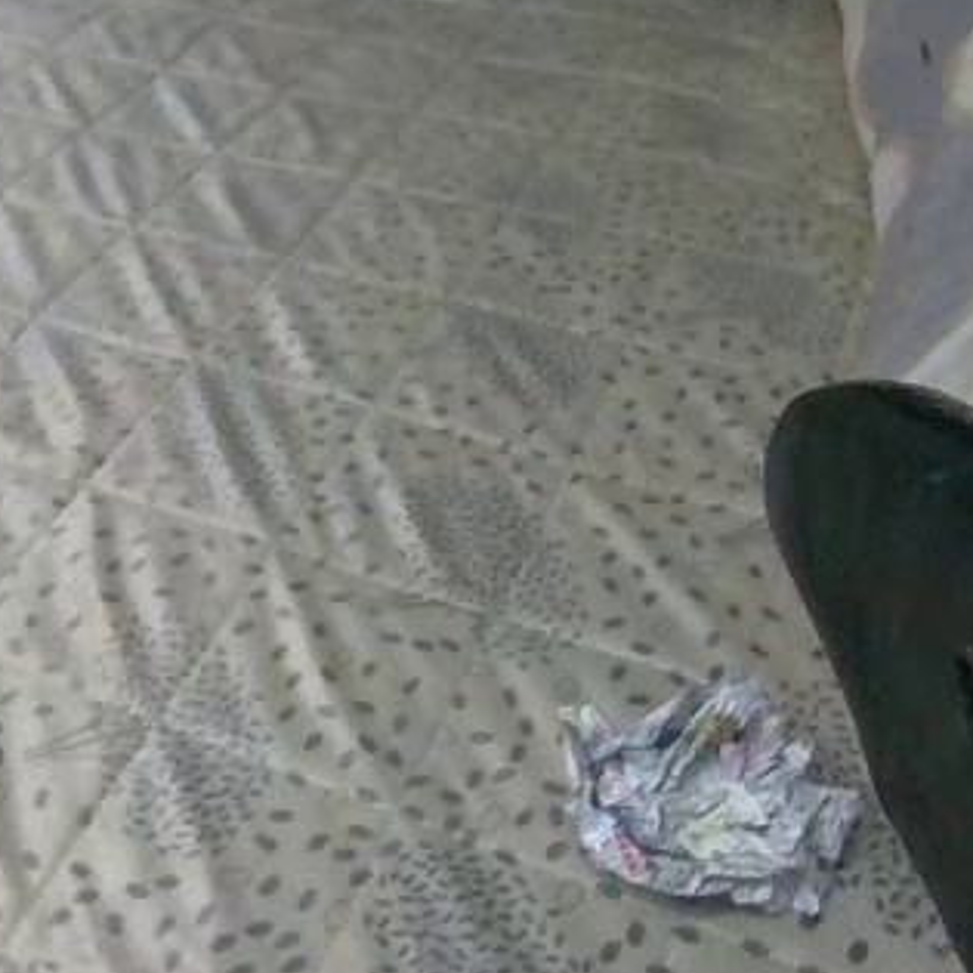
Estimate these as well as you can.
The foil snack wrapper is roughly 9.3 cm across.
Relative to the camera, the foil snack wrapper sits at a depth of 41.0 cm.
